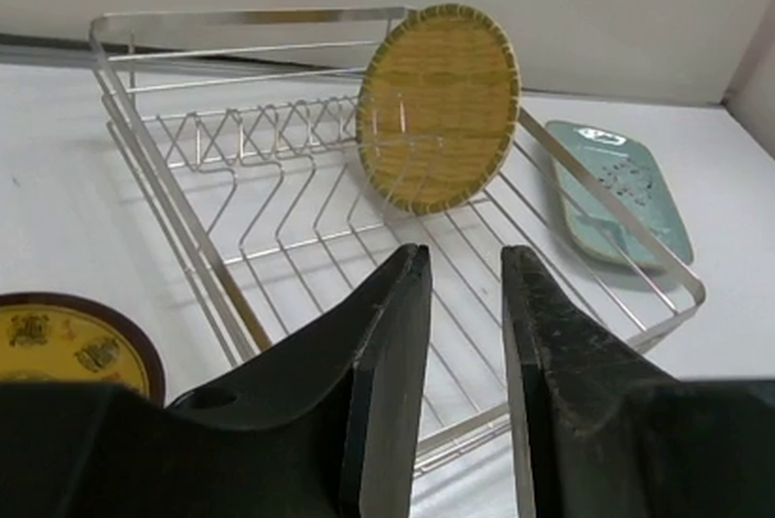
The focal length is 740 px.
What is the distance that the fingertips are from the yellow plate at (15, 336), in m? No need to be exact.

It measures 0.41 m.

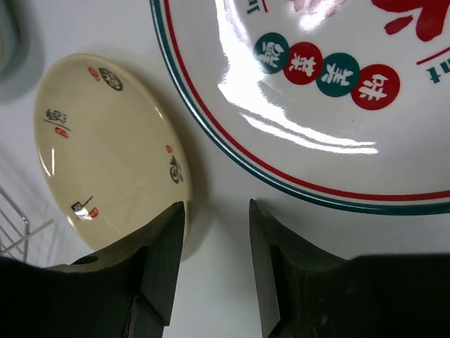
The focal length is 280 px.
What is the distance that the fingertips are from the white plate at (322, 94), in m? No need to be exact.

It measures 0.08 m.

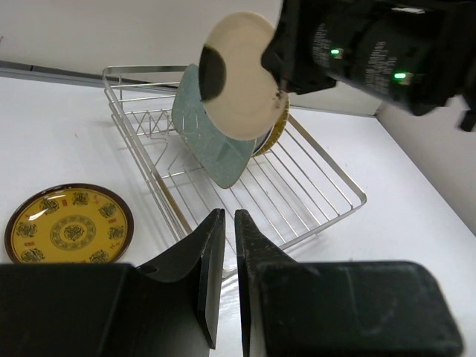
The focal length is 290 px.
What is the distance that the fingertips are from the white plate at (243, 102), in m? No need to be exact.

It measures 0.25 m.

